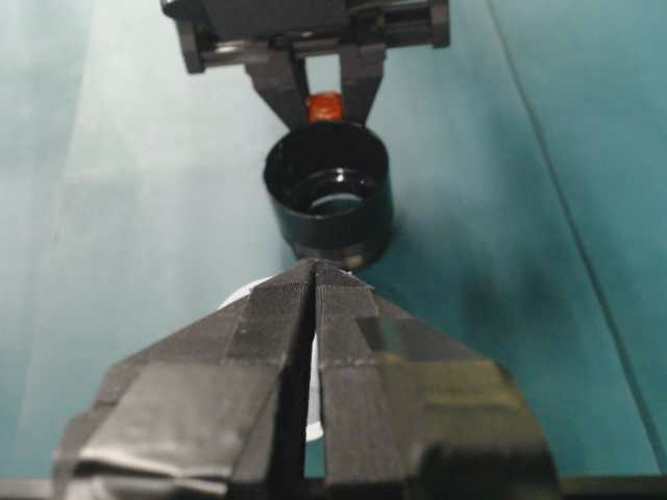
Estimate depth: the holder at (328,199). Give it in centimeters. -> Looks like 41.7 centimeters.
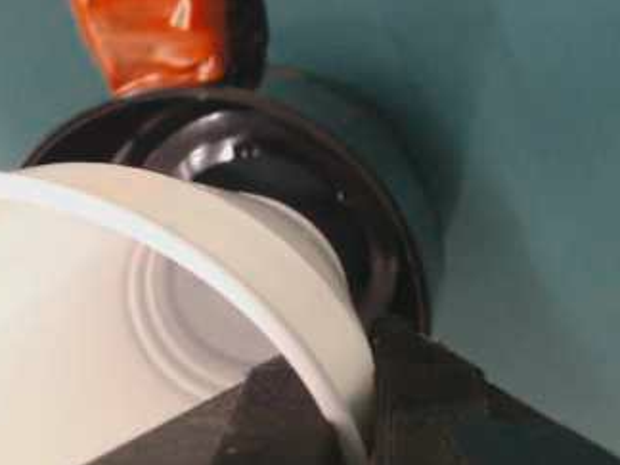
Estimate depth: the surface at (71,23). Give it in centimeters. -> Looks like 25.3 centimeters.
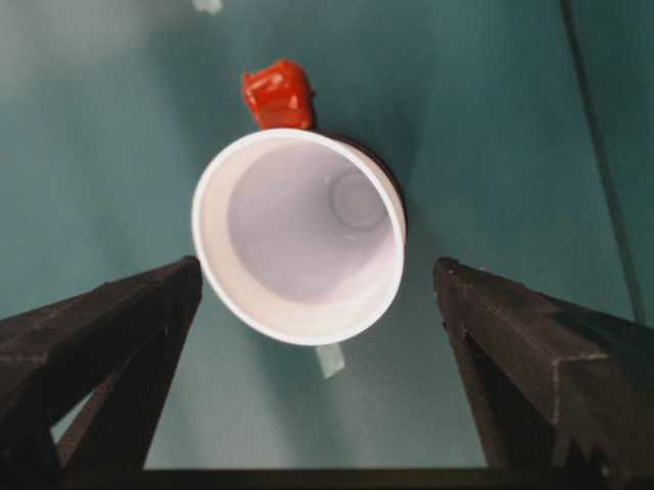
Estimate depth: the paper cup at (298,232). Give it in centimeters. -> Looks like 28.5 centimeters.
